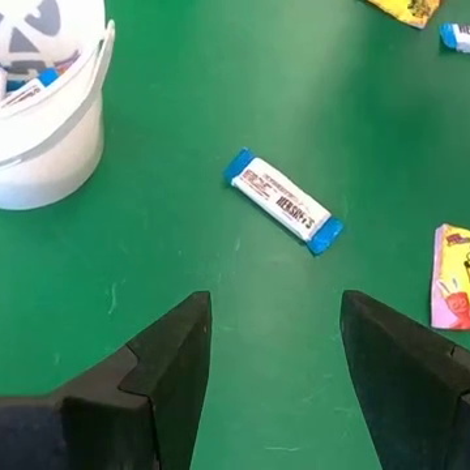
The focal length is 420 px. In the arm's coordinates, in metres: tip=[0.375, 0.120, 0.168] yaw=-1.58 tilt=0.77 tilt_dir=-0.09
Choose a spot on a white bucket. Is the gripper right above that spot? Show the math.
White bucket: pixel (18, 154)
Going straight down, the gripper lands at: (237, 380)
Gap right in the picture ≈ -0.118 m
Gap up in the picture ≈ 0.098 m
Picture right, in the arm's axes = (cos(yaw), sin(yaw)) = (cos(-1.58), sin(-1.58)) = (-0.009, -1.000)
Picture up, in the arm's axes = (-sin(yaw), cos(yaw)) = (1.000, -0.009)
Move = gap right × picture right + gap up × picture up = -0.118 × (-0.009, -1.000) + 0.098 × (1.000, -0.009) = (0.099, 0.117) m
Target = tip + move = (0.375, 0.120) + (0.099, 0.117) = (0.474, 0.237) m
Length of the move = √(0.099² + 0.117²) = 0.153 m
Lined up (within 0.02 m)? 0.153 ≥ 0.02, so no
